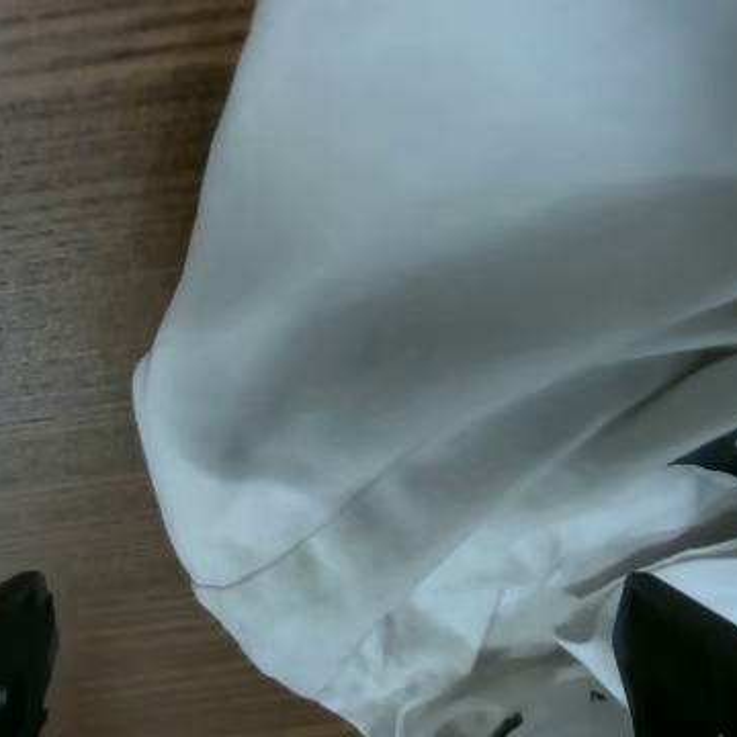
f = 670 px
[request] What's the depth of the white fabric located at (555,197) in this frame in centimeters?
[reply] 11.3 cm.
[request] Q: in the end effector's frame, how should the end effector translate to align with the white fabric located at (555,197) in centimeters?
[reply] Right by 3.8 cm; up by 4.9 cm.
